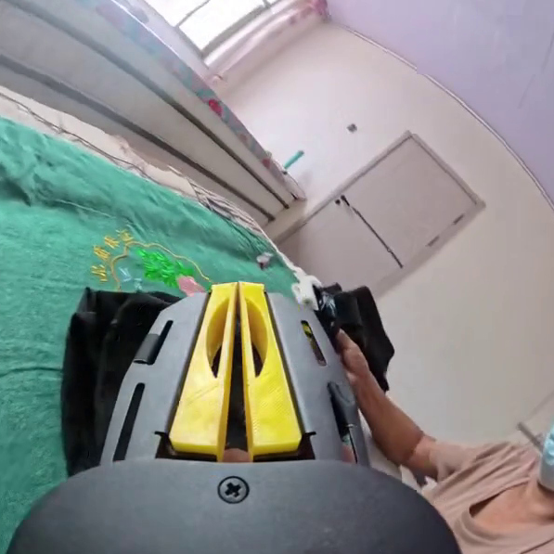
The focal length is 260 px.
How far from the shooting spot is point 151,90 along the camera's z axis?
1.053 meters

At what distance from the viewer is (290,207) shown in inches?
117.65

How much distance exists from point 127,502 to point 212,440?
27 mm

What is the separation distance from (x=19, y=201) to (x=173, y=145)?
4.687 ft

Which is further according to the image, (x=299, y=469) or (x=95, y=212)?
(x=95, y=212)

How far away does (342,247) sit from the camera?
9.249 ft

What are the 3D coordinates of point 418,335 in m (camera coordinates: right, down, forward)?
(1.478, 0.576, 2.472)

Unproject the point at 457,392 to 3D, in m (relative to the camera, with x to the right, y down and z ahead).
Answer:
(1.909, 1.142, 2.229)

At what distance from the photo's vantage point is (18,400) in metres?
0.128

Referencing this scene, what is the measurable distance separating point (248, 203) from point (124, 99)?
1.593 m

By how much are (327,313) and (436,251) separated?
7.187 ft

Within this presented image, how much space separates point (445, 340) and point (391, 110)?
2601 mm

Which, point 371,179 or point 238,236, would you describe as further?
point 371,179

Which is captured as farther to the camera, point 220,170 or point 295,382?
point 220,170

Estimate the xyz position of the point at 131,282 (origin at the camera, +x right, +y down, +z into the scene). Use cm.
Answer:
(-22.3, 0.7, 36.2)

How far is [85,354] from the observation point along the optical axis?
0.204 m

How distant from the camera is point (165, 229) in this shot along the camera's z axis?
55.1cm

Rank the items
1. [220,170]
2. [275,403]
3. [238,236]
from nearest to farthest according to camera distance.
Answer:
[275,403] < [238,236] < [220,170]

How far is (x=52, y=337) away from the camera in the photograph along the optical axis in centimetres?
19.2

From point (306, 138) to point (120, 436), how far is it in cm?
336.3

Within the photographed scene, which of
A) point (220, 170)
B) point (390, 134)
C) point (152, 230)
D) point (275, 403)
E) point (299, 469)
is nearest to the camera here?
point (299, 469)

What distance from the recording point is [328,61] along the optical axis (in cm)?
282.5

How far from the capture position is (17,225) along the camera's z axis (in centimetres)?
22.1
